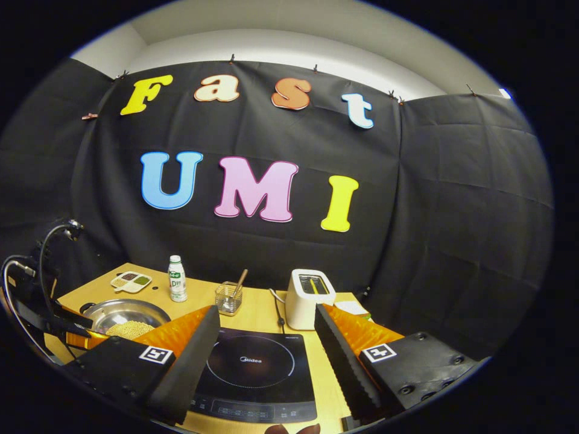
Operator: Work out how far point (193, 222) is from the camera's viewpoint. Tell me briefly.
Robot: Around 88.5 cm.
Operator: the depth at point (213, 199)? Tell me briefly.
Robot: Depth: 88.9 cm.
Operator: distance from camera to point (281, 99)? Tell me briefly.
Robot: 87.3 cm or so.
